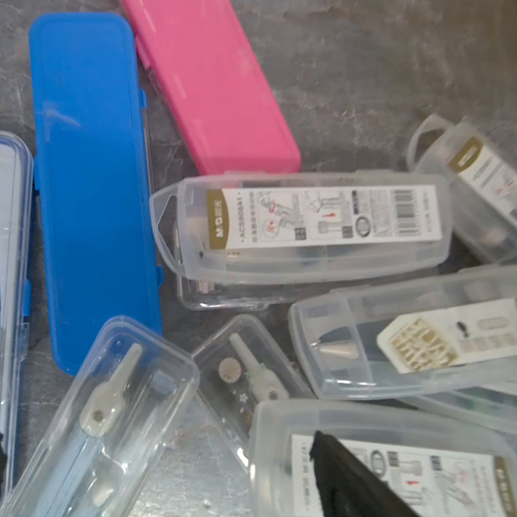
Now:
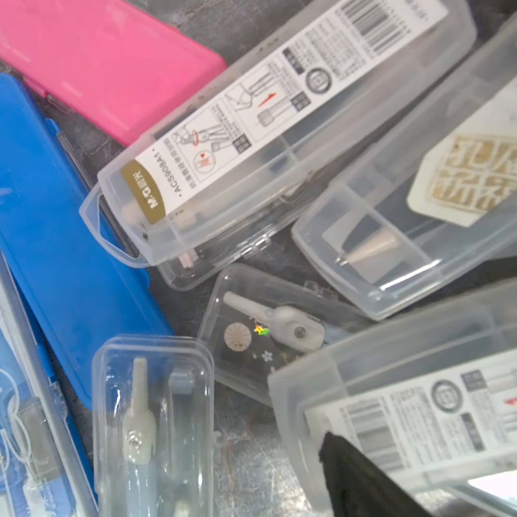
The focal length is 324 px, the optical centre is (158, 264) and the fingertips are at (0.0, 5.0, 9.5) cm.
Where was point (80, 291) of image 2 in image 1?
[103, 258]
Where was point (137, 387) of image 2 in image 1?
[124, 369]
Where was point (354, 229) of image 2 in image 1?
[333, 330]
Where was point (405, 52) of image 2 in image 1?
[412, 245]
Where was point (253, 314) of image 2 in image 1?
[247, 361]
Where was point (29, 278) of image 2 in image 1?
[56, 217]
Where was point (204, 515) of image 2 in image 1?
[129, 498]
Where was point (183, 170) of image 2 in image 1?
[253, 224]
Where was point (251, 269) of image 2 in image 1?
[260, 326]
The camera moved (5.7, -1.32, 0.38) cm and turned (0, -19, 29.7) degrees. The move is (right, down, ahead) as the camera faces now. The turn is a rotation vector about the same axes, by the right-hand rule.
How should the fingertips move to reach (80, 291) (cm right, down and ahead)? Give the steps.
Same point in image 1: (103, 258)
Lens distortion: small
Corrected for the turn = (103, 258) rotated by (0, 19, -29.7) degrees = (211, 259)
Disparity in x = 211 - 80 = 131 px
Pixels from centre = 211 - 158 = 53 px
Depth = (focal length × move right - pixels from centre × move ahead) / disparity = (324 × 5.7 - 53 × 0.38) / 131 = (1846.8 - 20.14) / 131 = 1826.66 / 131 = 13.9 cm
Right of the camera = (x - centre x) × depth / focal length = (80 - 158) × 13.9 / 324 = -3.3 cm
Down from the camera = (y - centre y) × depth / focal length = (291 - 264) × 13.9 / 324 = 1.2 cm
Offset = (right, down, depth) - fingertips = (-3.3, 1.2, 13.9) - (0.0, 5.0, 9.5) = (-3.3, -3.8, 4.4) cm
Between the fingers? no
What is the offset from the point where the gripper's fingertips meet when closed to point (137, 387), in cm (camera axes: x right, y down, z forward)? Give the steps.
Same point in image 1: (124, 369)
Lens distortion: small
Corrected for the turn = (124, 369) rotated by (0, 19, -29.7) degrees = (288, 349)
Disparity in x = 288 - 137 = 151 px
Pixels from centre = 288 - 158 = 130 px
Depth = (focal length × move right - pixels from centre × move ahead) / disparity = (324 × 5.7 - 130 × 0.38) / 151 = (1846.8 - 49.4) / 151 = 1797.4 / 151 = 11.9 cm
Right of the camera ≈ -0.8 cm
Down from the camera ≈ 4.2 cm
Offset = (right, down, depth) - fingertips = (-0.8, 4.2, 11.9) - (0.0, 5.0, 9.5) = (-0.8, -0.8, 2.4) cm
Between the fingers? no
